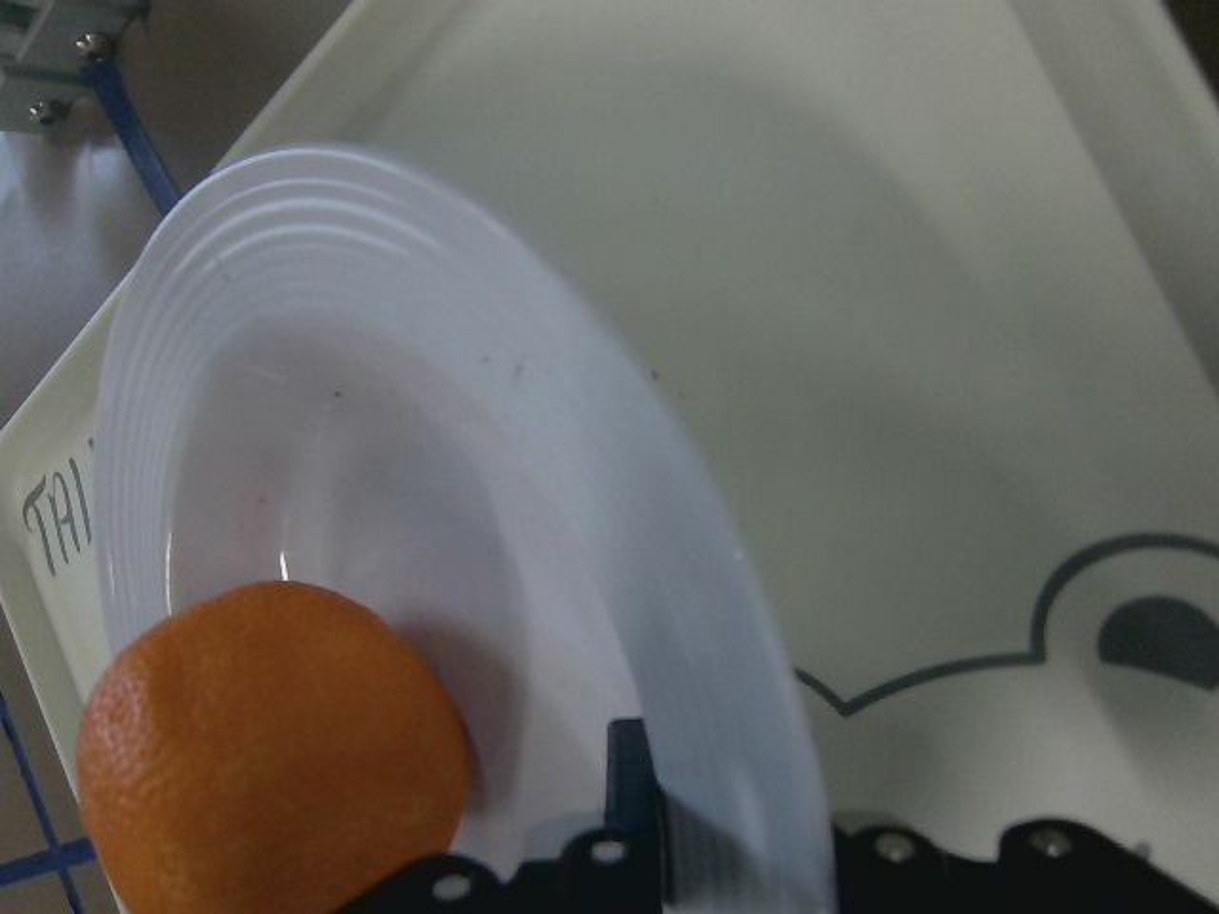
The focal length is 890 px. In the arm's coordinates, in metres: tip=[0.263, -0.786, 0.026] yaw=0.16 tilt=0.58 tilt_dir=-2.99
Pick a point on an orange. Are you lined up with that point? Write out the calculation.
Orange: pixel (273, 760)
Going straight down, the gripper lands at: (729, 734)
Gap right in the picture ≈ -0.051 m
Gap up in the picture ≈ 0.009 m, ignoring height (the point only appears below the landing spot because of the viewpoint)
Picture right, in the arm's axes = (cos(yaw), sin(yaw)) = (cos(0.16), sin(0.16)) = (0.987, 0.159)
Picture up, in the arm's axes = (-sin(yaw), cos(yaw)) = (-0.159, 0.987)
Move = gap right × picture right + gap up × picture up = -0.051 × (0.987, 0.159) + 0.009 × (-0.159, 0.987) = (-0.052, 0.001) m
Target = tip + move = (0.263, -0.786) + (-0.052, 0.001) = (0.211, -0.785) m
Distance to move = √((-0.052)² + 0.001²) = 0.052 m
Lined up (within 0.02 m)? 0.052 ≥ 0.02, so no
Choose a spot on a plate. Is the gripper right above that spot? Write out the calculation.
Plate: pixel (357, 398)
Going straight down, the gripper lands at: (729, 734)
Gap right in the picture ≈ -0.059 m
Gap up in the picture ≈ 0.069 m
Picture right, in the arm's axes = (cos(yaw), sin(yaw)) = (cos(0.16), sin(0.16)) = (0.987, 0.159)
Picture up, in the arm's axes = (-sin(yaw), cos(yaw)) = (-0.159, 0.987)
Move = gap right × picture right + gap up × picture up = -0.059 × (0.987, 0.159) + 0.069 × (-0.159, 0.987) = (-0.069, 0.059) m
Target = tip + move = (0.263, -0.786) + (-0.069, 0.059) = (0.194, -0.727) m
Distance to move = √((-0.069)² + 0.059²) = 0.091 m
Lined up (within 0.02 m)? 0.091 ≥ 0.02, so no
